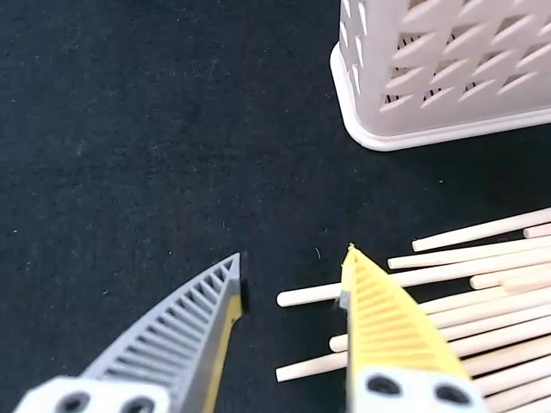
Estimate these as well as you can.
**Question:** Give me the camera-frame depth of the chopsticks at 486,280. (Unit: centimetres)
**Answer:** 14.9 centimetres

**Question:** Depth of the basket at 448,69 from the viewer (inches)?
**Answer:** 5.5 inches

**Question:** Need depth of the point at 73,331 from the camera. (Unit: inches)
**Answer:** 6.4 inches

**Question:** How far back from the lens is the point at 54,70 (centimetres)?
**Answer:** 22.2 centimetres

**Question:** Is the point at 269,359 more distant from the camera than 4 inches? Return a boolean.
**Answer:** true

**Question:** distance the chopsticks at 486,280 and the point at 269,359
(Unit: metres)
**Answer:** 0.088 metres

